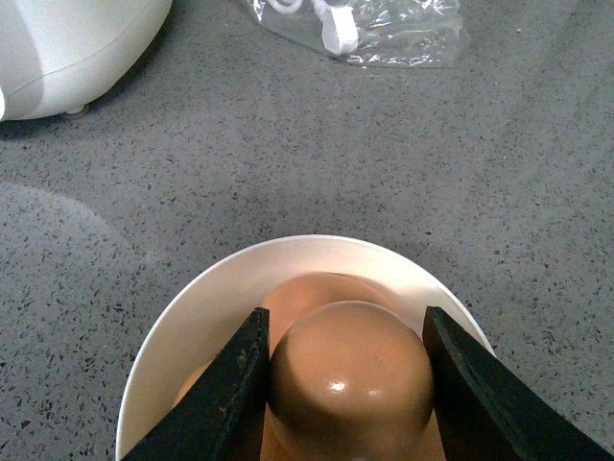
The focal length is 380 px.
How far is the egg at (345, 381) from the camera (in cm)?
8.5
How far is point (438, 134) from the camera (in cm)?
24.4
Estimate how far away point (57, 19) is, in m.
0.19
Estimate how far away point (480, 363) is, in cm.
7.6
